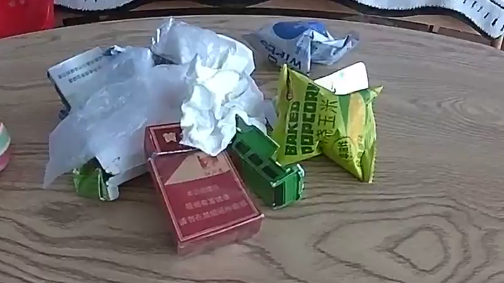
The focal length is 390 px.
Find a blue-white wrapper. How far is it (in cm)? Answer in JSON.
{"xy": [297, 44], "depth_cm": 36.7}
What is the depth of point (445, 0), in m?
0.87
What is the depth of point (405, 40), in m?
0.46
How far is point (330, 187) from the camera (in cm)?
28.3
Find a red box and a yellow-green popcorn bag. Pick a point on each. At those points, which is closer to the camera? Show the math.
Red box: at (210, 208), depth ~ 24.0 cm
Yellow-green popcorn bag: at (318, 120), depth ~ 27.1 cm
Depths: 24.0 < 27.1
Closer to the camera: red box
